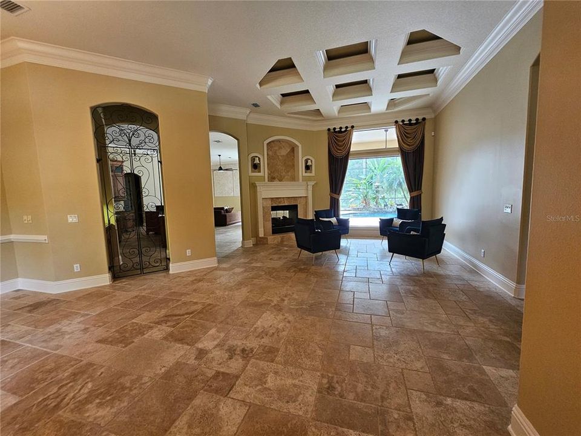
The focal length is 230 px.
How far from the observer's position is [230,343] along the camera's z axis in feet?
7.18

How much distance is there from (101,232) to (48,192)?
84 centimetres

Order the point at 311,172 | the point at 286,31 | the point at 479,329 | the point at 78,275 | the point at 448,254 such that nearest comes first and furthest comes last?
1. the point at 479,329
2. the point at 286,31
3. the point at 78,275
4. the point at 448,254
5. the point at 311,172

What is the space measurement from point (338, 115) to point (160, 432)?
6.75m

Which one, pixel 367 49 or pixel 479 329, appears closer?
pixel 479 329

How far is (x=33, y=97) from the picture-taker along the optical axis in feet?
10.3

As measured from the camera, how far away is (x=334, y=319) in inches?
101

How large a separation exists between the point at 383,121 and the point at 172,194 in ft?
18.3

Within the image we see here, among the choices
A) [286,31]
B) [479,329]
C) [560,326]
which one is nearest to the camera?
[560,326]

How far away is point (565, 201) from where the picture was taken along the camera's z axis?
1.05 m

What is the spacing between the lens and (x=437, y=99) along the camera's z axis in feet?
17.6

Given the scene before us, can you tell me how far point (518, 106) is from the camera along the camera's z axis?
2.85 metres

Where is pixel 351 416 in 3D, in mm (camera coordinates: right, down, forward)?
(380, 1243, 1457)

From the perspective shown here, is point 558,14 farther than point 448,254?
No

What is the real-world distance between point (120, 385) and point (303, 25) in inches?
158

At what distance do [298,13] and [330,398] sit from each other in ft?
12.2

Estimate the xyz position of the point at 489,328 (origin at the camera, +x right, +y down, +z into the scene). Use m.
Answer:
(1.98, 1.10, 2.33)

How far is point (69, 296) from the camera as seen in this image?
3.33m

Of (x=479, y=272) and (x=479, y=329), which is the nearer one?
(x=479, y=329)

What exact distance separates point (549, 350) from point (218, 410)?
6.12 feet

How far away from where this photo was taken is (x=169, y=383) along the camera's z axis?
1.75 m

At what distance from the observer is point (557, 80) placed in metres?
1.09

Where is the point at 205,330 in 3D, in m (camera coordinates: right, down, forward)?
(-0.88, 1.16, 2.41)
